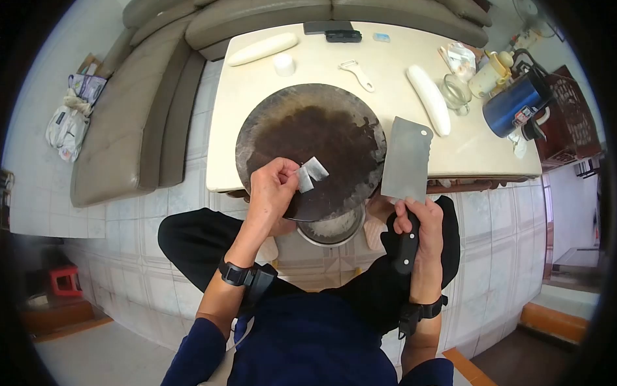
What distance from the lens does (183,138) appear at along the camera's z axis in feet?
3.02

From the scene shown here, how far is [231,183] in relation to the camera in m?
0.44

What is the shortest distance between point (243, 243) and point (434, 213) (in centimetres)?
30.3

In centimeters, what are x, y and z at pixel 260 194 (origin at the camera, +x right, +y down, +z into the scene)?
(-7.3, 0.1, 30.1)

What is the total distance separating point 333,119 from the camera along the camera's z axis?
1.321ft

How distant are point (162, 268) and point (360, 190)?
120.9 centimetres

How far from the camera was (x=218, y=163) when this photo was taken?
450 millimetres

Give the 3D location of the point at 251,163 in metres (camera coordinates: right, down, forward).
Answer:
(-0.115, -0.060, 0.396)

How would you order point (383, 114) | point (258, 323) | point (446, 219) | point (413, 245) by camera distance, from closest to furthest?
1. point (413, 245)
2. point (258, 323)
3. point (446, 219)
4. point (383, 114)

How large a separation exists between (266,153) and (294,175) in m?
0.09

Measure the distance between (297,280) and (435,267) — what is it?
2.288 feet

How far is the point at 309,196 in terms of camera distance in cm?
37.9

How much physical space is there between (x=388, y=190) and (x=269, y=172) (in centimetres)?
19.2

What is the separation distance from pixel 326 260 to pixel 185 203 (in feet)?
2.61

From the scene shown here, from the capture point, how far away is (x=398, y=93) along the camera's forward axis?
44.0 centimetres

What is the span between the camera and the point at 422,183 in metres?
0.30

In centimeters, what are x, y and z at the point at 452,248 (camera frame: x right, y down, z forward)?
(32.3, 11.9, 35.2)

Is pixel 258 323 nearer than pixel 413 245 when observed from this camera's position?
No

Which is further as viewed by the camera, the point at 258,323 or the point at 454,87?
the point at 454,87

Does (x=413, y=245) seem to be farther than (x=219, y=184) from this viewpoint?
No

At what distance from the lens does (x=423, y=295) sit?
265 millimetres

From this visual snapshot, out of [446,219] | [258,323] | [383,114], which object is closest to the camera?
[258,323]

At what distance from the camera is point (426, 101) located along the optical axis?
40.6cm
